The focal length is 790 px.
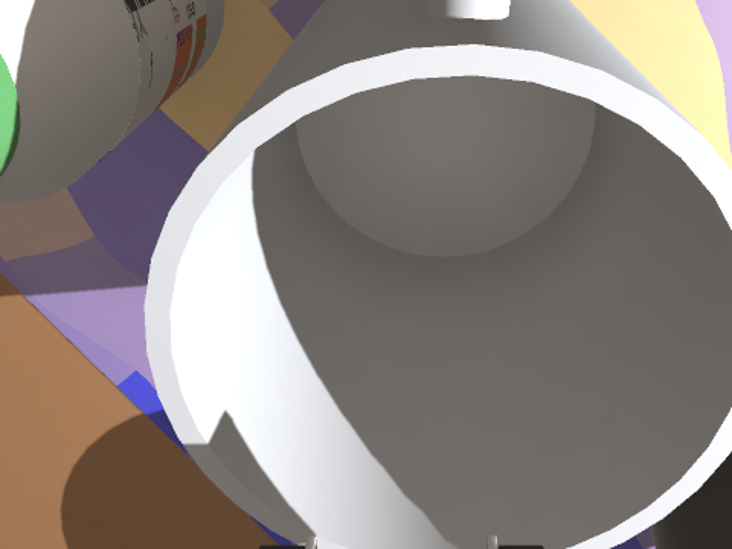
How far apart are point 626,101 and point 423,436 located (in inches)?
2.89

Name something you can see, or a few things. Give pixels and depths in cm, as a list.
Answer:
- bottle (43, 89): 10.5 cm
- mug (459, 287): 18.0 cm

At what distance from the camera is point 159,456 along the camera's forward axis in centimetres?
23.8

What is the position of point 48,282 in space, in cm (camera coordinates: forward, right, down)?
(21.1, -8.3, 0.2)

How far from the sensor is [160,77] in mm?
137

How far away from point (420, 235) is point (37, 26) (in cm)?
10.7

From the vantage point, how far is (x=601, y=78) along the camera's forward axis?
0.077 metres

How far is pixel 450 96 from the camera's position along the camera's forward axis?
176 millimetres

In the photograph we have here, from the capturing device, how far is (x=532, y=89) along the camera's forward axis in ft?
0.570

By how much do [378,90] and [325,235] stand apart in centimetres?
3.5

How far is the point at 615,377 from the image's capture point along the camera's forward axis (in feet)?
0.410

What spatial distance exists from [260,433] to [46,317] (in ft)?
0.411

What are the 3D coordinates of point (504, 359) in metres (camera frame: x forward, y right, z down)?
(0.151, 0.027, 0.016)

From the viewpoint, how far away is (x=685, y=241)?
0.112 meters

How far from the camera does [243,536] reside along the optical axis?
0.251 m

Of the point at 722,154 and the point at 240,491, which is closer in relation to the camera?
the point at 240,491

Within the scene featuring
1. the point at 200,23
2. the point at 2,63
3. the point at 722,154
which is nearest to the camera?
the point at 2,63
